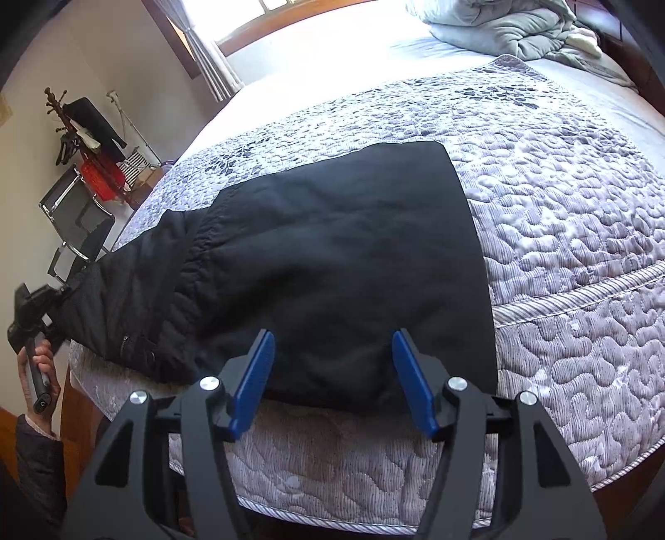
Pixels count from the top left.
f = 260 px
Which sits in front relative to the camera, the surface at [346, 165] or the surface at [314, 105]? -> the surface at [346, 165]
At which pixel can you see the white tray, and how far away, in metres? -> not in the image
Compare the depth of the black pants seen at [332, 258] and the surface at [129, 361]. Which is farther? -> the surface at [129, 361]
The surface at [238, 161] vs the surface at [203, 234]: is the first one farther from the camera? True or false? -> true
